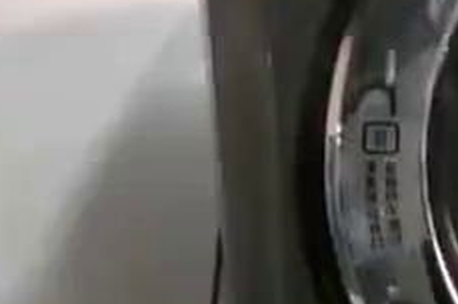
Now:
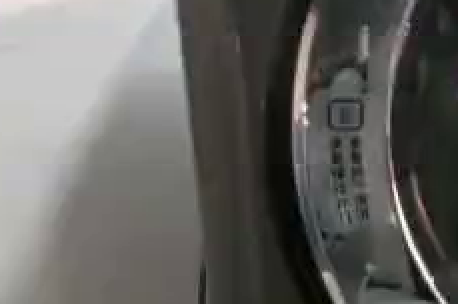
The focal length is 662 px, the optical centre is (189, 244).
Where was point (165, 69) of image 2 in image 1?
[187, 86]
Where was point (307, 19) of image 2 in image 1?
[343, 40]
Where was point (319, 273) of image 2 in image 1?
[347, 295]
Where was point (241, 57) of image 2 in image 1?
[272, 76]
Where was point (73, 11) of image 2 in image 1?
[91, 24]
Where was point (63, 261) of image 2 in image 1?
[73, 274]
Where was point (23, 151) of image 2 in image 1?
[36, 162]
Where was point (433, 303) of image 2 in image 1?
out of view
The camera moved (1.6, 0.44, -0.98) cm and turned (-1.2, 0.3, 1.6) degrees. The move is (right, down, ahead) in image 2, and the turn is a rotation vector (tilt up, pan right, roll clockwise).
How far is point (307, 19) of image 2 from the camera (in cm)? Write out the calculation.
In image 1: (343, 40)
Lens distortion: small
With the camera's turn undone = (343, 40) rotated by (1.2, -0.3, -1.6) degrees = (334, 21)
Shift in x = 334 − 307 = 27 px
Pixels from centre = 334 − 189 = 145 px
Depth = (focal length × move right − pixels from centre × move ahead) ÷ shift = (662 × 1.6 − 145 × (-0.98)) ÷ 27 = (1059.2 − (-142.1)) ÷ 27 = 1201.3 ÷ 27 = 44.5 cm
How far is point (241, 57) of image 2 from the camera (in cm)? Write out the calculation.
In image 1: (272, 76)
Lens distortion: small
With the camera's turn undone = (272, 76) rotated by (1.2, -0.3, -1.6) degrees = (264, 59)
Shift in x = 264 − 241 = 23 px
Pixels from centre = 264 − 189 = 75 px
Depth = (focal length × move right − pixels from centre × move ahead) ÷ shift = (662 × 1.6 − 75 × (-0.98)) ÷ 23 = (1059.2 − (-73.5)) ÷ 23 = 1132.7 ÷ 23 = 49.2 cm
